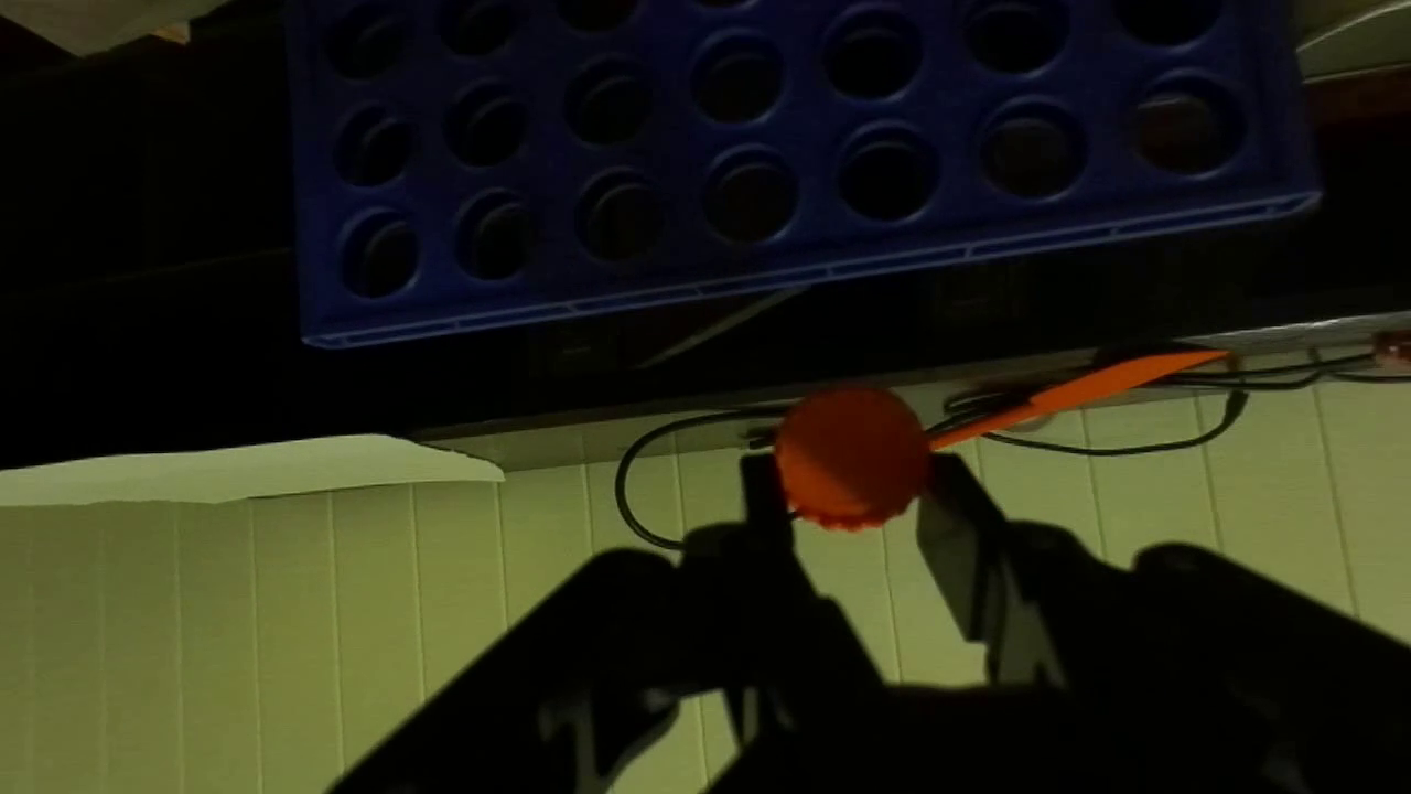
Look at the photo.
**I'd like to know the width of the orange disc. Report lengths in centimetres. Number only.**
2.9

